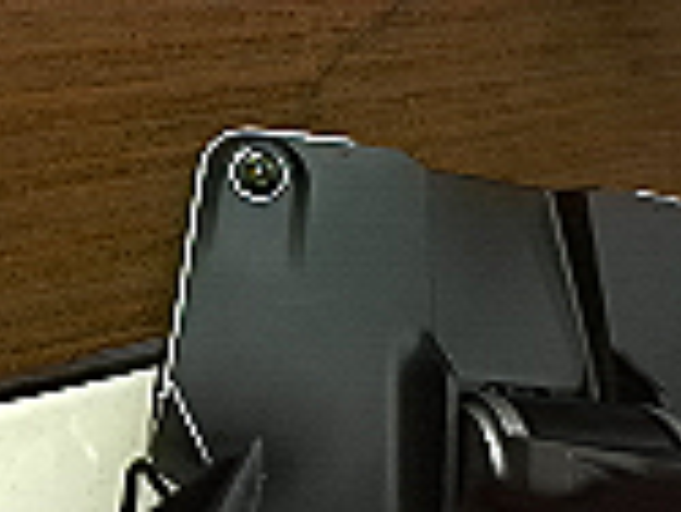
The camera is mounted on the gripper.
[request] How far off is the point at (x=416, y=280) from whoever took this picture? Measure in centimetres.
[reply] 45.8 centimeters
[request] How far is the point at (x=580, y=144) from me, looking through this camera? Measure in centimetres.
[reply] 89.9 centimeters
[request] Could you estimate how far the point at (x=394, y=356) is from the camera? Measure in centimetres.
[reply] 42.9 centimeters
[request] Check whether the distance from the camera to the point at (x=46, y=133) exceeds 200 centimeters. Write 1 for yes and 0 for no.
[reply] 0
